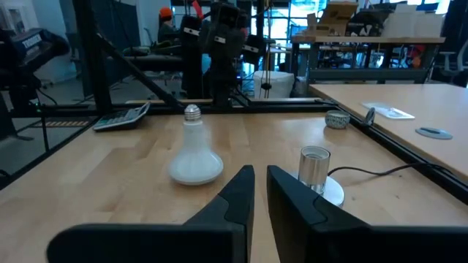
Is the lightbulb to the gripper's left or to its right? Left
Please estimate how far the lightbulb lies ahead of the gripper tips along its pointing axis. 23.4cm
